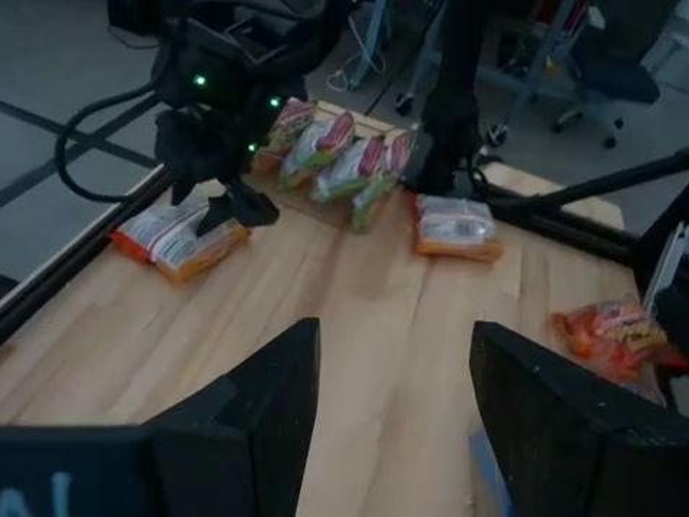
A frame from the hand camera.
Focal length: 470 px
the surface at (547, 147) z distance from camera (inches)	115
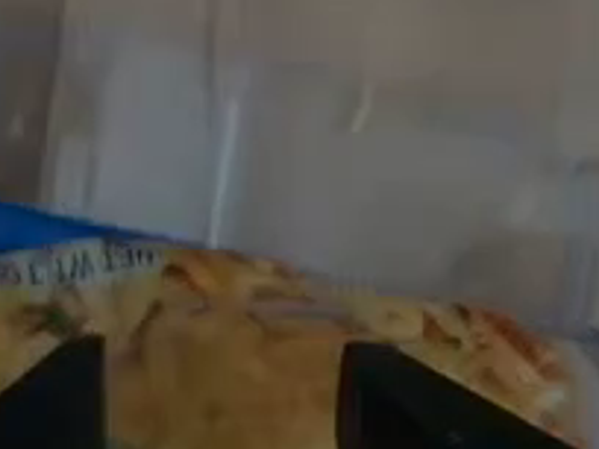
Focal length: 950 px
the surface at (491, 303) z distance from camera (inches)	8
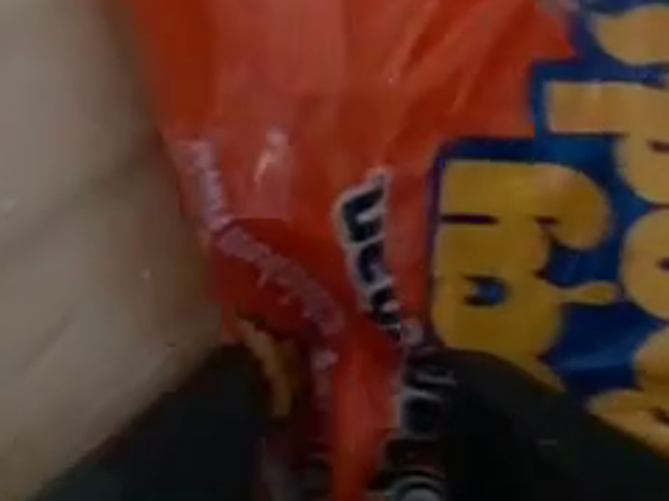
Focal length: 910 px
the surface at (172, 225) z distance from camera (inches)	4
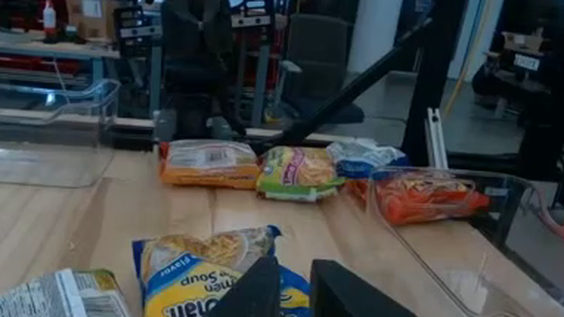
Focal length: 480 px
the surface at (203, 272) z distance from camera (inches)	13
